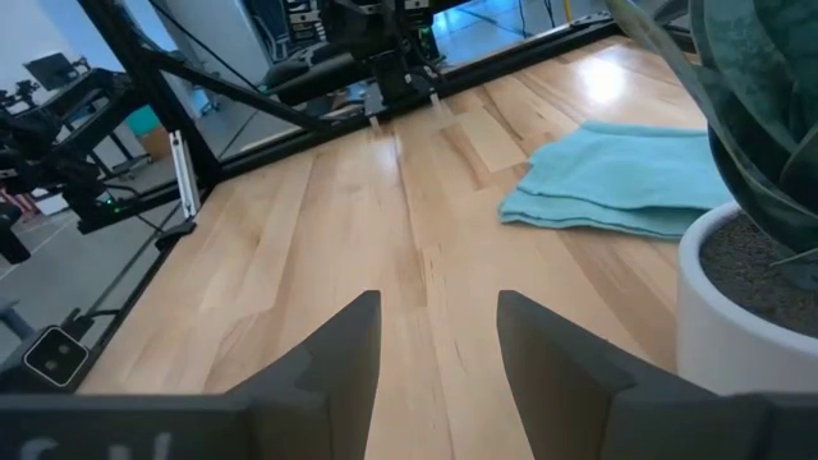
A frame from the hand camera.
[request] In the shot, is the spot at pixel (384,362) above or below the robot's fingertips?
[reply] below
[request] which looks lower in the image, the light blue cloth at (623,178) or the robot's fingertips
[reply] the robot's fingertips
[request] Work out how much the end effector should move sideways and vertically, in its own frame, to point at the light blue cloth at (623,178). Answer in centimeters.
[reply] right 16.5 centimeters / down 2.1 centimeters
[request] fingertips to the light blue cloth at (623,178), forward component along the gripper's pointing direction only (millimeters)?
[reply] roughly 233 millimeters
